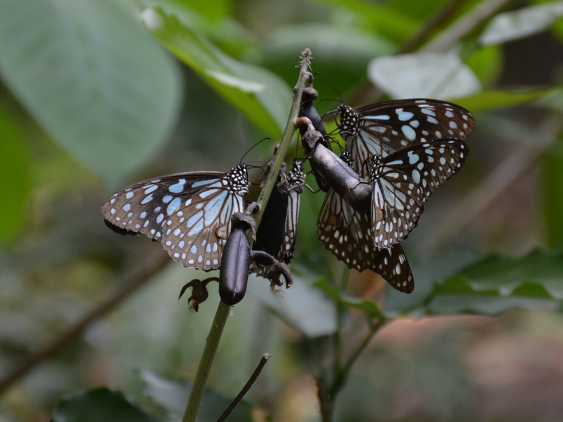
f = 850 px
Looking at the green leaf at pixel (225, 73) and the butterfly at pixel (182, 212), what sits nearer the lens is the butterfly.
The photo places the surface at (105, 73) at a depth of 36.2 cm.
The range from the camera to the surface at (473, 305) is 34.6 cm.
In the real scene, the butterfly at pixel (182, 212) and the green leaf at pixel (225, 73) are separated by 10.8 cm, point to point.
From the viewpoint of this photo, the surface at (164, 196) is 25.1 cm away.
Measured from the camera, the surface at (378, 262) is 24.5 cm away.
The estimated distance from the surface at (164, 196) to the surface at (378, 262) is 6.6 cm.
